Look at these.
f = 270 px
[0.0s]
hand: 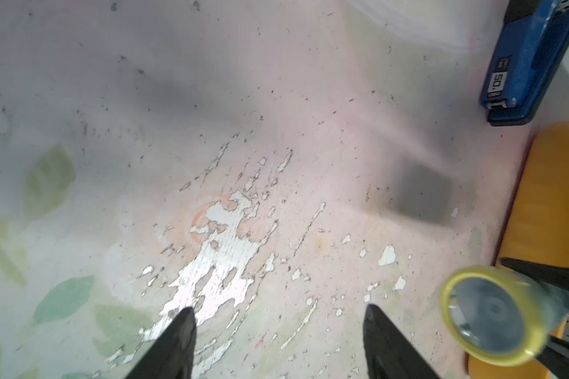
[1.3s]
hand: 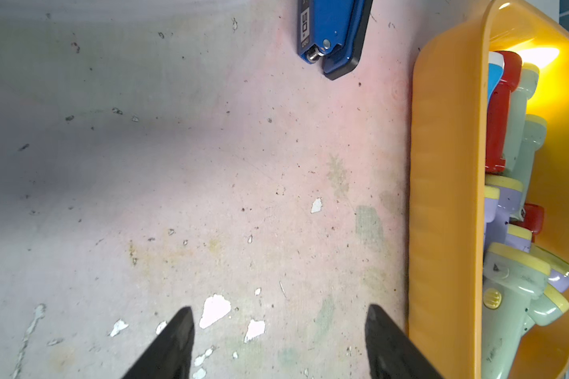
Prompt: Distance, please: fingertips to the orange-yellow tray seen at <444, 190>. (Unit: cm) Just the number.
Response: 18.4

